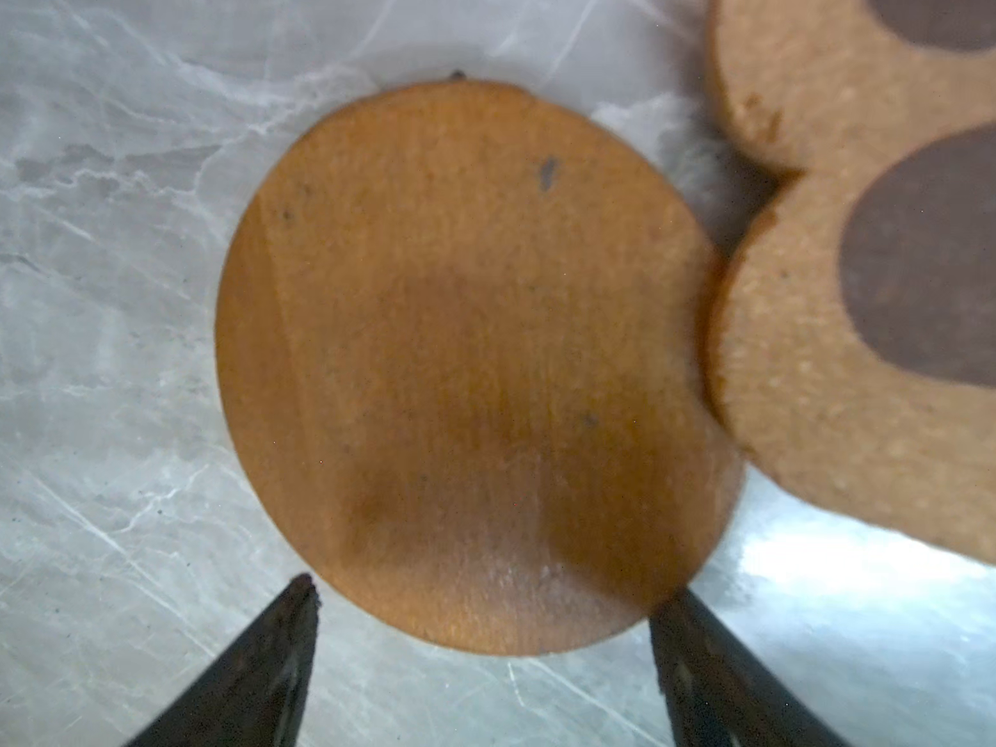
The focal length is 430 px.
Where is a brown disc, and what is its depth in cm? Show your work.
Position in the image: (456, 351)
Edge pixels: (221, 398), (700, 343)
Span in pixels = √((700 - 221)² + (398 - 343)²) = 482 px
Physical span ≈ 9.9 cm
Distance = focal length × physical span / span in pixels = 430 × 9.9 / 482 = 8.8 cm
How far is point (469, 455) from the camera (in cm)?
8.6
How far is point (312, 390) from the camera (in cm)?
9.1
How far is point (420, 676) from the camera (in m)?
0.122
